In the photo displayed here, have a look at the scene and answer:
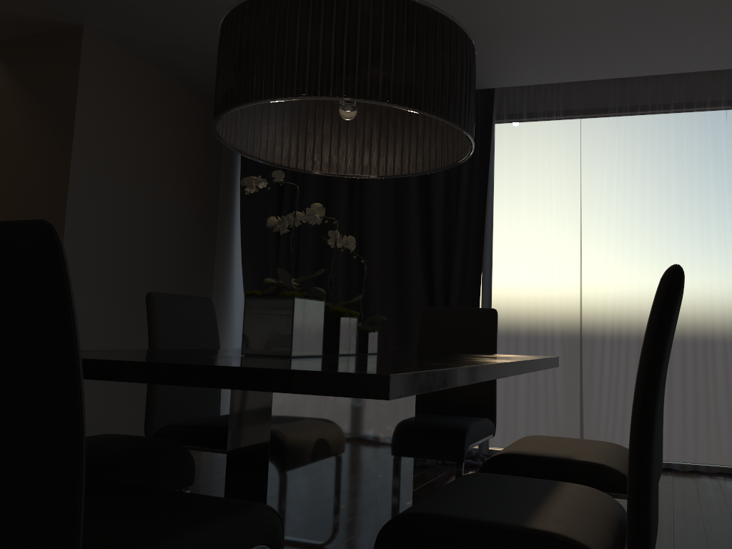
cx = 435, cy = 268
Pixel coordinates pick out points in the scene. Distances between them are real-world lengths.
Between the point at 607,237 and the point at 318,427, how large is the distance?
311 cm

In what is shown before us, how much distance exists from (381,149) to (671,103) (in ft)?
10.0

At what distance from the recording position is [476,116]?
4.56 metres

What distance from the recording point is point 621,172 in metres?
4.41

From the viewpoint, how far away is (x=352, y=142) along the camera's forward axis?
1.97 m

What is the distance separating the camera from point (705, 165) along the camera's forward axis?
4.28 m

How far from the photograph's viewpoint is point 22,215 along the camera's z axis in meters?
3.52

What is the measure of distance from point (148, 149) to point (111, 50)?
24.1 inches

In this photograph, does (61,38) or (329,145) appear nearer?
(329,145)

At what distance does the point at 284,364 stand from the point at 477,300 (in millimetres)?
3243

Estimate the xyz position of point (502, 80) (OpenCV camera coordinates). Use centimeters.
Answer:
(44, -123, 410)

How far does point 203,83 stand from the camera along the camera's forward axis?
4.31m

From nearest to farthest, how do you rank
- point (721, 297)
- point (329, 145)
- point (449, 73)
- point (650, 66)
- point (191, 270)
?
1. point (449, 73)
2. point (329, 145)
3. point (650, 66)
4. point (721, 297)
5. point (191, 270)

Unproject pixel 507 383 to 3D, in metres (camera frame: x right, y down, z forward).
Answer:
(0.51, 0.82, 4.47)

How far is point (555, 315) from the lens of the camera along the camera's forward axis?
4.38 metres

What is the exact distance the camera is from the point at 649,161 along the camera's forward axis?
4.36 m

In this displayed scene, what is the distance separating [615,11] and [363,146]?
1.90 metres

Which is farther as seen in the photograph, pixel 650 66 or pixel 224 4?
pixel 650 66

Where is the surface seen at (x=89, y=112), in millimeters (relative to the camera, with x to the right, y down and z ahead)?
(-1953, -880, 3557)

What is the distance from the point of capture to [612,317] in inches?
171

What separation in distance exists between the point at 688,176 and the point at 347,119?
3.24 metres

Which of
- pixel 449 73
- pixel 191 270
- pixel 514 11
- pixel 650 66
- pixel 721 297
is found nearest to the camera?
pixel 449 73

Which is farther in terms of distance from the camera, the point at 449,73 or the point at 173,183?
the point at 173,183
